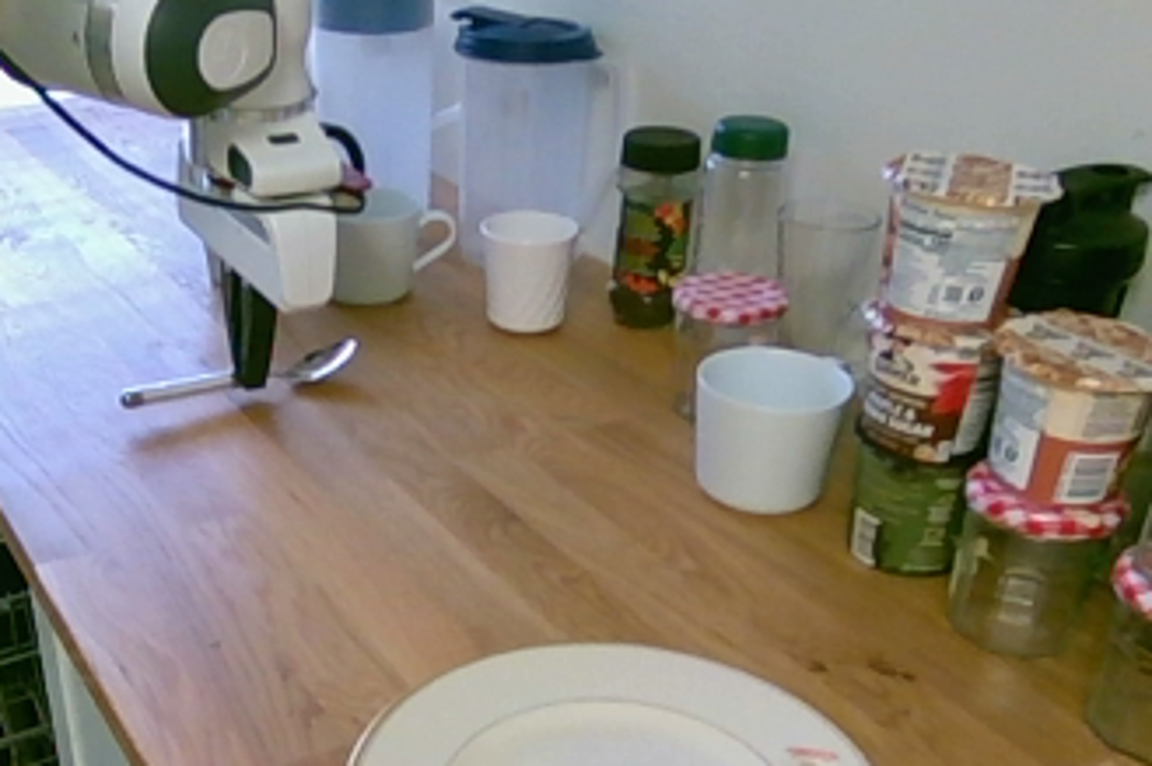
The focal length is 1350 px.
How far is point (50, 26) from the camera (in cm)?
81.6
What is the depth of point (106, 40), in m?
0.797
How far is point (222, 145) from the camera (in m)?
0.896
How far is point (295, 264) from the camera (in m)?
0.902
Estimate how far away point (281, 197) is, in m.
0.893
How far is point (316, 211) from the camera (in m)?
0.898
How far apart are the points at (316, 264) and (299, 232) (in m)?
0.025
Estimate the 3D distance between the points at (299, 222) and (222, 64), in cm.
11.5
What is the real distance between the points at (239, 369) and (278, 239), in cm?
17.2
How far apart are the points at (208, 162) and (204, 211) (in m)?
0.093
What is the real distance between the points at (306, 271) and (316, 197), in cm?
4.8
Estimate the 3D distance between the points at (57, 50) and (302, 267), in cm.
20.0
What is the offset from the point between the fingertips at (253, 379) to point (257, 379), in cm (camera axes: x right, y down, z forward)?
0.4, 0.2, -1.2
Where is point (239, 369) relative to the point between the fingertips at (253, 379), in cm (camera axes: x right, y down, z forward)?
-1.0, -0.7, -0.6
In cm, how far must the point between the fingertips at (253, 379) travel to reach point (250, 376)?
1.7
